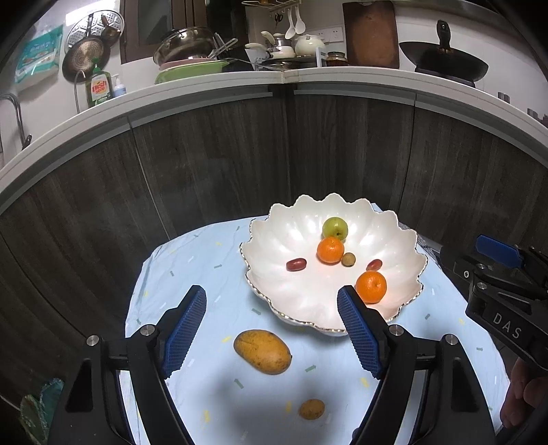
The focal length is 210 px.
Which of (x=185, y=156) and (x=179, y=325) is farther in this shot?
(x=185, y=156)

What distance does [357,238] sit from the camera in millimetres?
377

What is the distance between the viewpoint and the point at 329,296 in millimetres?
291

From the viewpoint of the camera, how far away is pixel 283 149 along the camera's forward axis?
2.090ft

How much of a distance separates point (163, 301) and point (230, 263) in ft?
0.453

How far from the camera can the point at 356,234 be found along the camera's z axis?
0.380 metres

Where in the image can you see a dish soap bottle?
(99, 90)

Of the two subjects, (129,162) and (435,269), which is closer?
(435,269)

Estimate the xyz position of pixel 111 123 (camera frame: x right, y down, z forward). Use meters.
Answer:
(-0.309, -0.212, 0.279)

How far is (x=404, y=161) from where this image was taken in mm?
392

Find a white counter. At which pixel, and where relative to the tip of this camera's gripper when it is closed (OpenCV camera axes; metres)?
[342, 80], offset (0.168, -0.389, 0.246)

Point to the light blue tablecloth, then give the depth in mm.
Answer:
(191, 267), 366 mm

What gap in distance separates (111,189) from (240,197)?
35.9cm

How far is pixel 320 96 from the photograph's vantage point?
462mm

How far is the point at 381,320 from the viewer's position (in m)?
0.078

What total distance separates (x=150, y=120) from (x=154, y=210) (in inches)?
8.00

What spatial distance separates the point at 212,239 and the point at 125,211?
0.210 metres

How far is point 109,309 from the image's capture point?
410 millimetres

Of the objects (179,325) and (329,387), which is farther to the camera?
(329,387)

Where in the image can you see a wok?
[443, 63]

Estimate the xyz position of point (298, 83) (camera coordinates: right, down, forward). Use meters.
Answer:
(0.078, -0.422, 0.481)
